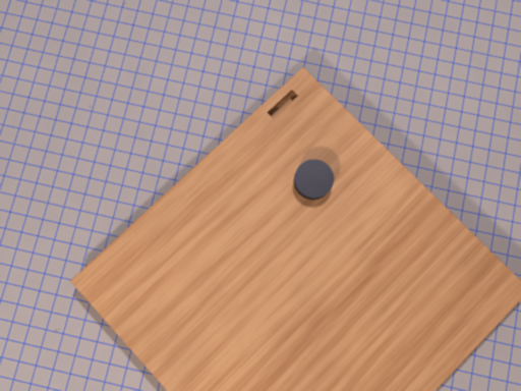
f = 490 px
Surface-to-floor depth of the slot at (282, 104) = 0.8 cm
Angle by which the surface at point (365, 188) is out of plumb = 90°
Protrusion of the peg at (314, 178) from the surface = 0.9 cm
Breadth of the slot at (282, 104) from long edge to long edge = 0.6 cm
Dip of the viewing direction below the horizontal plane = 81°
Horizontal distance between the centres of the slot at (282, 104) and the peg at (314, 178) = 5.8 cm
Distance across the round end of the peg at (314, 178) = 2.6 cm
